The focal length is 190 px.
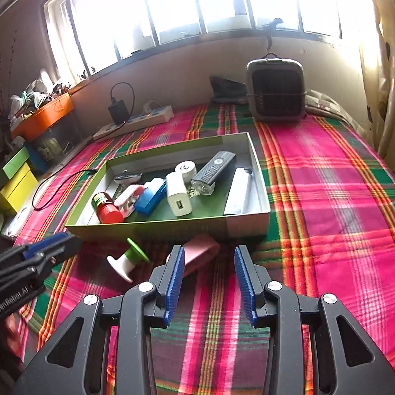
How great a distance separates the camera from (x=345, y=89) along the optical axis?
0.362 meters

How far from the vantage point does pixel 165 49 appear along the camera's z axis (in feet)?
1.338

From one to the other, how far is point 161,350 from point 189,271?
0.248 feet

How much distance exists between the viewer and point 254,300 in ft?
0.225

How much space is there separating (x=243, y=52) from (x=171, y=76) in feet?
0.720

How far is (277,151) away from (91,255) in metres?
0.297

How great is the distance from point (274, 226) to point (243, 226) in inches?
1.51

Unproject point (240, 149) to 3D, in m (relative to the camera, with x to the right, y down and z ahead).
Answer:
(0.061, -0.070, 0.261)

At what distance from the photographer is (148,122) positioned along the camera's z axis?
46.2 cm

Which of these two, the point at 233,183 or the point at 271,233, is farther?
the point at 233,183

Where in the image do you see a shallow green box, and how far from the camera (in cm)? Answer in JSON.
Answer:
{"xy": [166, 226], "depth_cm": 16.9}

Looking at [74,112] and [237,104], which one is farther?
[74,112]

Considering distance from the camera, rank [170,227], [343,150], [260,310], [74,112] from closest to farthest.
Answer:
1. [260,310]
2. [170,227]
3. [343,150]
4. [74,112]

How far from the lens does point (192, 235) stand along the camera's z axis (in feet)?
0.575

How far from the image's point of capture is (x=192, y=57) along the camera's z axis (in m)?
0.418

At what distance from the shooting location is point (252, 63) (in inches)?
10.80

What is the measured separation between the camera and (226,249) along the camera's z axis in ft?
0.556

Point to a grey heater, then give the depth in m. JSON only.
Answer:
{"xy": [274, 91], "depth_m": 0.287}

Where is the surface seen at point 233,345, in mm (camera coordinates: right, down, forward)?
(26, 111, 106)

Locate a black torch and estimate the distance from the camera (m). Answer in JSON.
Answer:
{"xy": [214, 171], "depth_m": 0.218}
